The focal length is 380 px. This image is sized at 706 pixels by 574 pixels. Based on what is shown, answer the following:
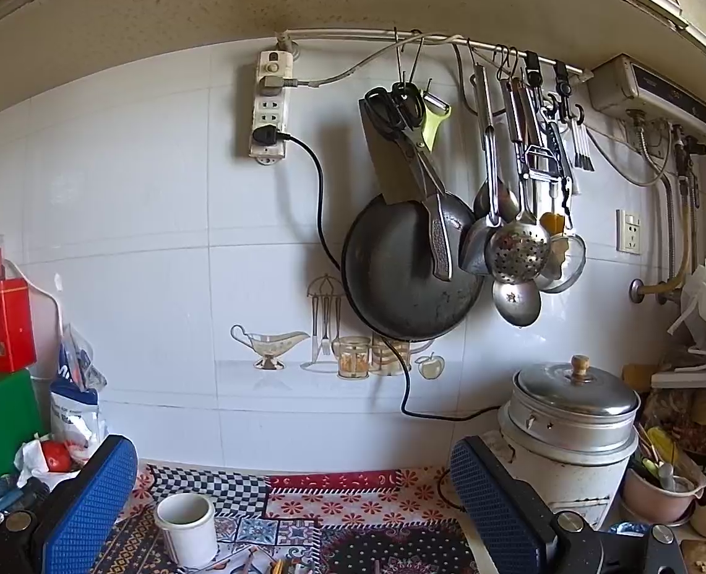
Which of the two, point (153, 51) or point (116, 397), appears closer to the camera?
point (153, 51)

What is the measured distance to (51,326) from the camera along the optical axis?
593mm

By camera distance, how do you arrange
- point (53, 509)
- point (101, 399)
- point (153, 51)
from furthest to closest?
point (101, 399) → point (153, 51) → point (53, 509)

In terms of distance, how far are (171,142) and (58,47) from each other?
0.293 metres

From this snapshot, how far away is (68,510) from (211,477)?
681mm

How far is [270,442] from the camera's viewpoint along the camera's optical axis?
0.646 metres

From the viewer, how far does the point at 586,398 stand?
457mm

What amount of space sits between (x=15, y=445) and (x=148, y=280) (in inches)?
17.09

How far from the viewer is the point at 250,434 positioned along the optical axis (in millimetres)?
642

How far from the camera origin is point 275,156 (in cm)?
57.9

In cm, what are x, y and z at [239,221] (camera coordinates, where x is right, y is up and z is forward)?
(-18.4, 11.1, 60.5)

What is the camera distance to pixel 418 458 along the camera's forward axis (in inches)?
26.25

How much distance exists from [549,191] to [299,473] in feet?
2.201

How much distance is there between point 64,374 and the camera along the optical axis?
0.484 meters

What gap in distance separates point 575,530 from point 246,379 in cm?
62.4

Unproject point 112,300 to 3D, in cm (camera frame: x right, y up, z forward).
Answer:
(-43.7, -1.4, 60.1)

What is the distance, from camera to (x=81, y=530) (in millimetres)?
59

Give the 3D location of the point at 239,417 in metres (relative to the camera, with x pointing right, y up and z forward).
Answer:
(-0.202, -0.234, 0.638)

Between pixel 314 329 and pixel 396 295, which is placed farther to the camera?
pixel 314 329

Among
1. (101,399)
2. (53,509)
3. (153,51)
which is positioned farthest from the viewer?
(101,399)

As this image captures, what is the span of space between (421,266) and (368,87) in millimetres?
321

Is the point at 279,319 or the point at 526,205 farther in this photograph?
the point at 279,319

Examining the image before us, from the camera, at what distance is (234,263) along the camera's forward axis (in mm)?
611
